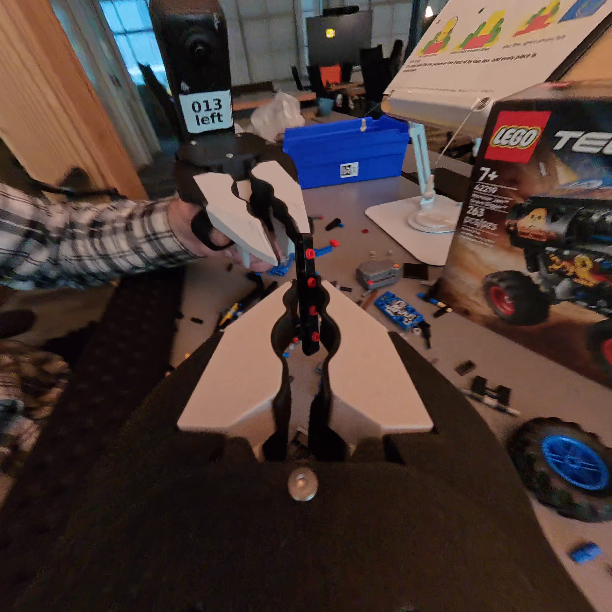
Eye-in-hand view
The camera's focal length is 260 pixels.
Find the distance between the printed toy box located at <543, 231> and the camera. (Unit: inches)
7.6

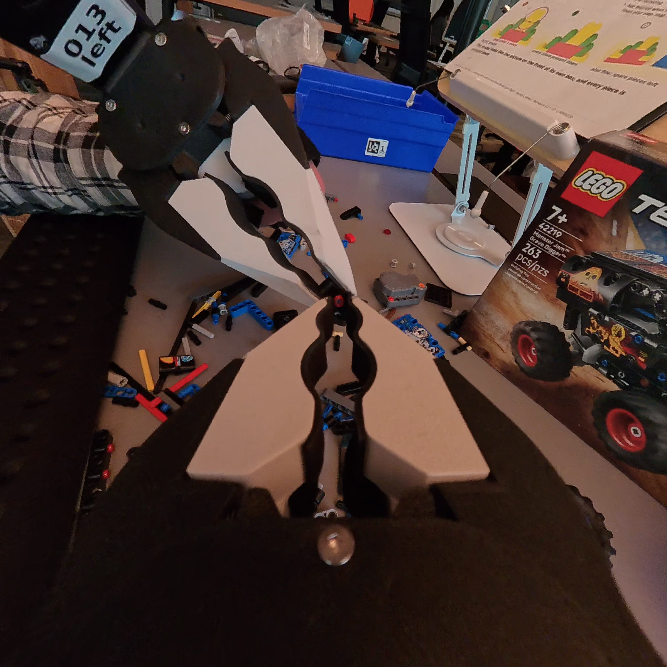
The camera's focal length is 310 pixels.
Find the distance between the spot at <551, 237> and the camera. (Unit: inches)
8.8

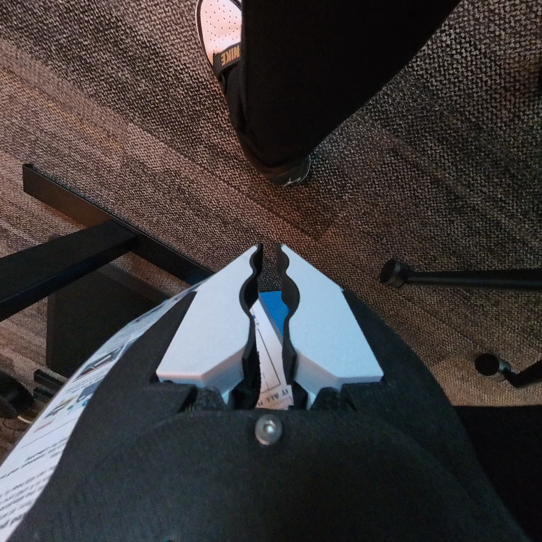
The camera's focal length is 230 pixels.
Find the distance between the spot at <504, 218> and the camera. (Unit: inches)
18.2

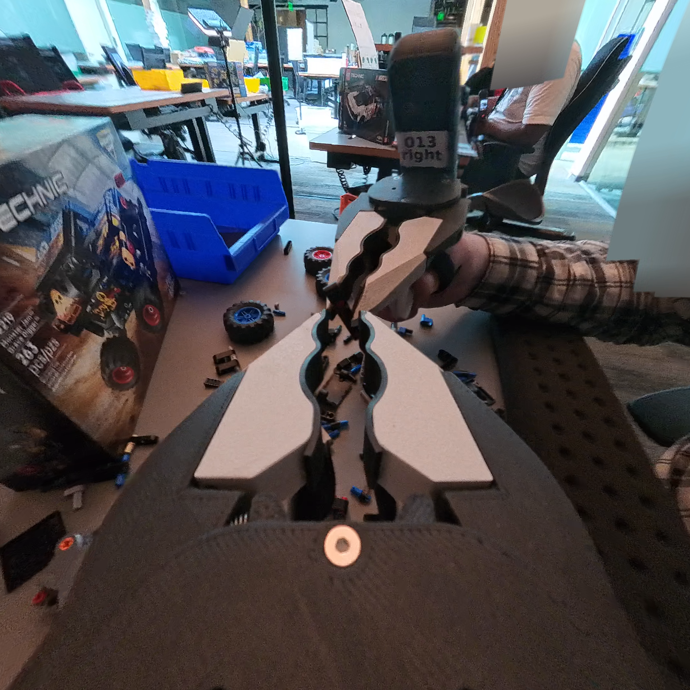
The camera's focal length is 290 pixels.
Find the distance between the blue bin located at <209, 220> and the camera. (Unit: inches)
13.4

